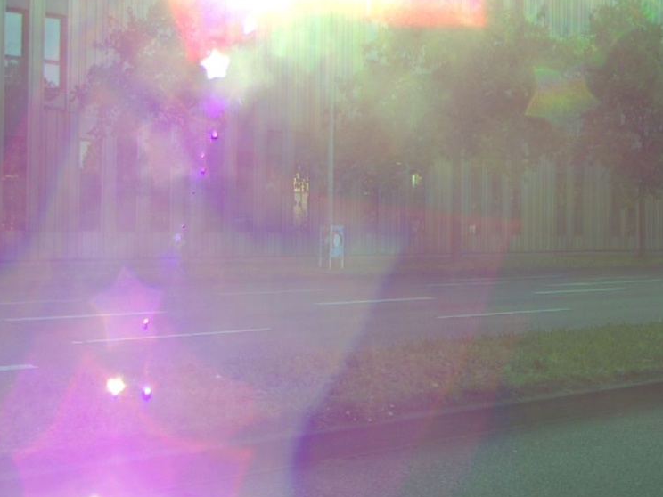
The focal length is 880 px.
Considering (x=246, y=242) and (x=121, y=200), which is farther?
(x=246, y=242)

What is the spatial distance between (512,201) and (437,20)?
17.4 metres

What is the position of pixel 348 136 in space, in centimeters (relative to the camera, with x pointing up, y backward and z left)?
(334, -2747, -46)

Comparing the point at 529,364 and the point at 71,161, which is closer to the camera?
the point at 529,364

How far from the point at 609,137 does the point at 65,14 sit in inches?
745

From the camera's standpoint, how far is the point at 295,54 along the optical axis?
33106 mm

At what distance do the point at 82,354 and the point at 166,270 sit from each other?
41.8ft

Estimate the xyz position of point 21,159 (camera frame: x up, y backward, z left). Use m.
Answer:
(2.64, -26.22, 9.68)

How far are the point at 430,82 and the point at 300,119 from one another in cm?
774

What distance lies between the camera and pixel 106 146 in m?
28.2

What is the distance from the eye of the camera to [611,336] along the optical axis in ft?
29.0

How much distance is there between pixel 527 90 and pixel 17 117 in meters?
15.2

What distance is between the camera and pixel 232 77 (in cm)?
2120

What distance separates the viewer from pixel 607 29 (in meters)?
34.4

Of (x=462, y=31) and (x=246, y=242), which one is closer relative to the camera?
(x=462, y=31)

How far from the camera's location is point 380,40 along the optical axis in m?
29.8

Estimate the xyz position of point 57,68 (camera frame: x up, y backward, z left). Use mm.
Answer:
(5587, -27053, 8802)

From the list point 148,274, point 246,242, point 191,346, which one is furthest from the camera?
point 246,242

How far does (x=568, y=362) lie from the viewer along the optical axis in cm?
738

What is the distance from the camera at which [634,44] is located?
110 ft

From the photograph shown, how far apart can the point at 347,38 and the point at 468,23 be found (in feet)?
31.3

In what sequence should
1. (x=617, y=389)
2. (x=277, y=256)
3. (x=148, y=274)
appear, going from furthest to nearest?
1. (x=277, y=256)
2. (x=148, y=274)
3. (x=617, y=389)

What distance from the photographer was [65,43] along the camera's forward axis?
88.7ft
